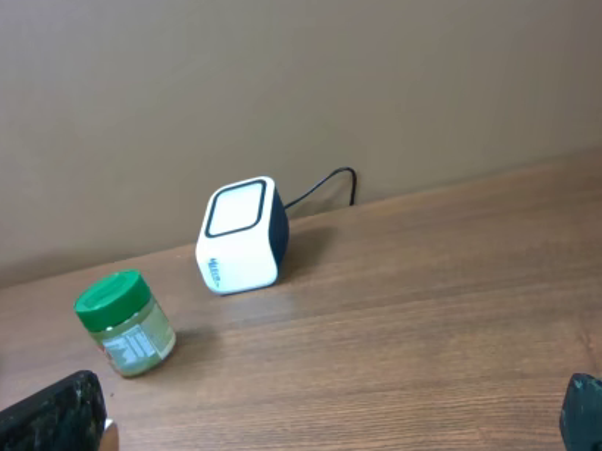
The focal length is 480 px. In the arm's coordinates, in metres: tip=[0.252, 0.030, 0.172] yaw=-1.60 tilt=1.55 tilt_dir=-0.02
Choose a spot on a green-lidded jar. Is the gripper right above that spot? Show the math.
Green-lidded jar: at (121, 315)
Where the gripper would land: below the image
Offset right in the image: about -0.241 m
Offset up in the image: about 0.277 m
Image right, in the arm's axes = (cos(yaw), sin(yaw)) = (cos(-1.60), sin(-1.60)) = (-0.029, -1.000)
Image up, in the arm's axes = (-sin(yaw), cos(yaw)) = (1.000, -0.029)
Move = offset right * image right + offset up * image up = -0.241 * (-0.029, -1.000) + 0.277 * (1.000, -0.029) = (0.284, 0.233) m
Goal = tip + move = (0.252, 0.030) + (0.284, 0.233) = (0.536, 0.263) m
Length of the move = sqrt(0.284^2 + 0.233^2) = 0.367 m
Lined up (within 0.02 m)? 0.367 >= 0.02, so no
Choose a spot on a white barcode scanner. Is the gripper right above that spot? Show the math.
White barcode scanner: at (244, 228)
Where the gripper would land: below the image
Offset right in the image: about -0.145 m
Offset up in the image: about 0.397 m
Image right, in the arm's axes = (cos(yaw), sin(yaw)) = (cos(-1.60), sin(-1.60)) = (-0.029, -1.000)
Image up, in the arm's axes = (-sin(yaw), cos(yaw)) = (1.000, -0.029)
Move = offset right * image right + offset up * image up = -0.145 * (-0.029, -1.000) + 0.397 * (1.000, -0.029) = (0.401, 0.133) m
Goal = tip + move = (0.252, 0.030) + (0.401, 0.133) = (0.653, 0.163) m
Length of the move = sqrt(0.401^2 + 0.133^2) = 0.422 m
Lined up (within 0.02 m)? 0.422 >= 0.02, so no
